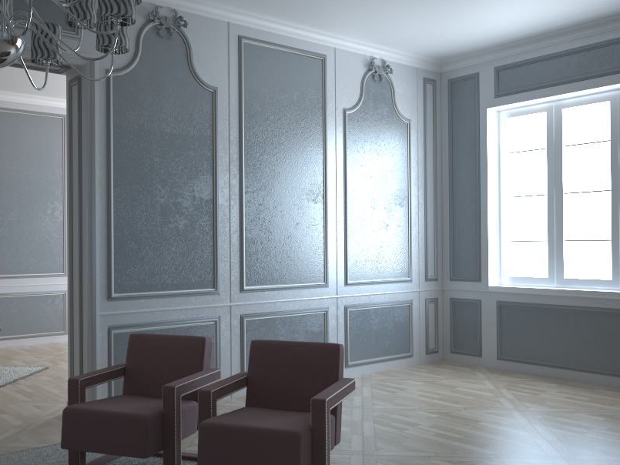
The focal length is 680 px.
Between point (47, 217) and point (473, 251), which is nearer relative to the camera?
point (473, 251)

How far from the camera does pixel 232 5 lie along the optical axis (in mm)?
4739

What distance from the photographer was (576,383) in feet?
17.3

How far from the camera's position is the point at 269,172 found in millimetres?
5054

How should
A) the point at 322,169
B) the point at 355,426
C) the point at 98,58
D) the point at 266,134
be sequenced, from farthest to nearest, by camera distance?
the point at 322,169, the point at 266,134, the point at 355,426, the point at 98,58

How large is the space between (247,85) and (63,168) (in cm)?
365

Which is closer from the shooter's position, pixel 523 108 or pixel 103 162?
pixel 103 162

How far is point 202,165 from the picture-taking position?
4678mm

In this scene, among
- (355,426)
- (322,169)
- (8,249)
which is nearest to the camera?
(355,426)

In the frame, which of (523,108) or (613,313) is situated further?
(523,108)

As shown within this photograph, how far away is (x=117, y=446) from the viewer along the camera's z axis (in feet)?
9.50

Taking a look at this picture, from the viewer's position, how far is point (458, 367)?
5.96m

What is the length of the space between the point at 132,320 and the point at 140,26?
1891mm

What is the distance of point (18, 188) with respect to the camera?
24.2ft

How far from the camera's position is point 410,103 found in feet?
20.0

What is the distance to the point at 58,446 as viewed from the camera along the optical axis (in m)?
3.59

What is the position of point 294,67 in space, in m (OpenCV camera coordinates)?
(-0.12, -1.26, 5.23)

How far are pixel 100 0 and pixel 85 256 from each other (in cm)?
233

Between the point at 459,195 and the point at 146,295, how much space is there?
312 centimetres

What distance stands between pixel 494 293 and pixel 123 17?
4.53 meters

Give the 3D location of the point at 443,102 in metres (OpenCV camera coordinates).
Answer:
(1.23, -1.20, 6.36)

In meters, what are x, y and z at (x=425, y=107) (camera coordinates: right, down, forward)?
(1.04, -1.13, 6.21)

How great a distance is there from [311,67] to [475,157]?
1.75 m
